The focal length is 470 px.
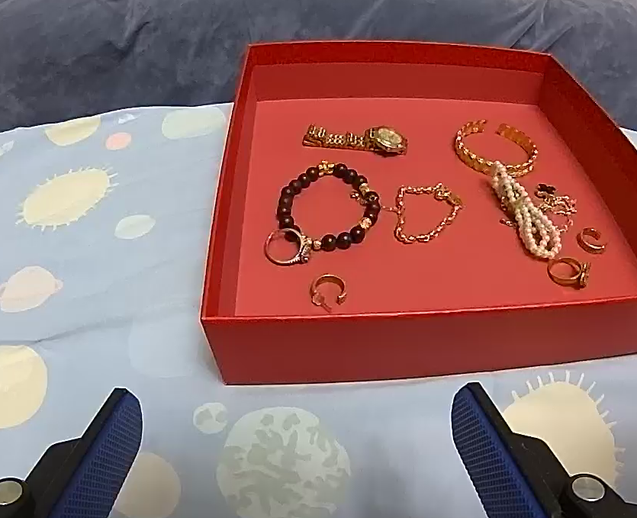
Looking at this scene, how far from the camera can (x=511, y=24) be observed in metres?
0.674

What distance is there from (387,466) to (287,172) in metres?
0.185

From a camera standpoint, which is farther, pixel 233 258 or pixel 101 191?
pixel 101 191

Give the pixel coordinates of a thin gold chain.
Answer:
(424, 215)

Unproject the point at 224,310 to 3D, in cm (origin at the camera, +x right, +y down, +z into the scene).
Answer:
(-3.9, 2.1, 19.3)

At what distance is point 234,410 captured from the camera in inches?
7.33

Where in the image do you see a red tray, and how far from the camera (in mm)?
(449, 347), 178 mm

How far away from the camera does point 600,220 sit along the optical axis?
263 mm

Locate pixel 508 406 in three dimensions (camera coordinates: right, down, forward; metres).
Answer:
(0.083, 0.064, 0.188)

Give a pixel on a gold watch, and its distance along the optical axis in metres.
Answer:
(358, 139), 0.309 metres

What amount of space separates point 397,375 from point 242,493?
80 mm

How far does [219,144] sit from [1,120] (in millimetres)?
691

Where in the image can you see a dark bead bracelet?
(331, 215)

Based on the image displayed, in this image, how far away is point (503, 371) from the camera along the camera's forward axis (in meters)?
0.198

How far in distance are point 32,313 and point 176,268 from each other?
3.23 inches

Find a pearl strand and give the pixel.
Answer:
(526,221)

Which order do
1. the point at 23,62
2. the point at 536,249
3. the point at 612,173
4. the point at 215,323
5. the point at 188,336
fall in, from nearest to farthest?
the point at 215,323 < the point at 188,336 < the point at 536,249 < the point at 612,173 < the point at 23,62

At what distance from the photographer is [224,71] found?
71.0 centimetres

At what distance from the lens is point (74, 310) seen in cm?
21.6

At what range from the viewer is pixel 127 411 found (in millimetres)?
96

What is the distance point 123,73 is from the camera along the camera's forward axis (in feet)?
2.304

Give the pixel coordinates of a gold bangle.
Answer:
[495,149]
